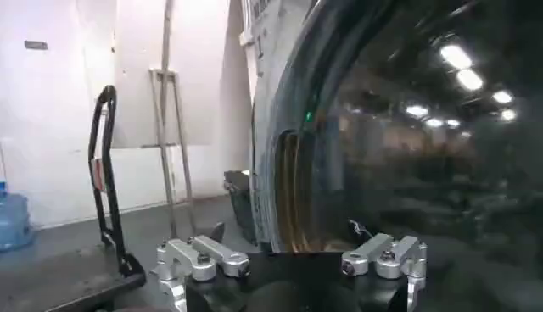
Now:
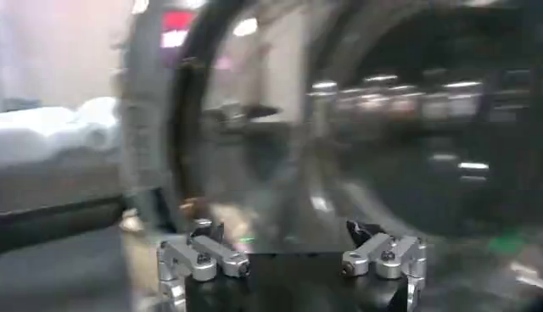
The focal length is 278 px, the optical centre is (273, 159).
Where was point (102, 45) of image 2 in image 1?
[63, 116]
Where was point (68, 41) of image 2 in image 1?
[23, 118]
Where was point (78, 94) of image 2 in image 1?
[37, 172]
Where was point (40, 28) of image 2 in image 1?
out of view
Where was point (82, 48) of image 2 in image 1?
[40, 123]
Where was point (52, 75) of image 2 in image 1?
[4, 155]
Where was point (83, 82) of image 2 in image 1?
[43, 158]
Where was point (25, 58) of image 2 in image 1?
out of view
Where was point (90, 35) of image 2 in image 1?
[49, 108]
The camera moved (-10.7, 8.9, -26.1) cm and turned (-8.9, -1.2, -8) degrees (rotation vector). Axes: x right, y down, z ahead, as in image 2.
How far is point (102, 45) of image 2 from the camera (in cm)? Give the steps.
Same point in image 1: (63, 116)
Lens distortion: small
With the camera's turn undone = (63, 116) rotated by (8.9, 1.2, 8) degrees = (74, 42)
Disparity in x = 74 − 102 = -28 px
Pixels from centre = 74 − 273 = -199 px
Depth = (focal length × move right − pixels from centre × move ahead) ÷ disparity = (278 × (-10.7) − (-199) × (-26.1)) ÷ (-28) = (-2974.6 − 5193.9) ÷ (-28) = -8168.5 ÷ (-28) = 291.7 cm
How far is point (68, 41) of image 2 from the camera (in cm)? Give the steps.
Same point in image 1: (23, 118)
Lens distortion: small
With the camera's turn undone = (23, 118) rotated by (8.9, 1.2, 8) degrees = (34, 38)
Disparity in x = 34 − 68 = -34 px
Pixels from centre = 34 − 273 = -239 px
Depth = (focal length × move right − pixels from centre × move ahead) ÷ disparity = (278 × (-10.7) − (-239) × (-26.1)) ÷ (-34) = (-2974.6 − 6237.9) ÷ (-34) = -9212.5 ÷ (-34) = 271.0 cm
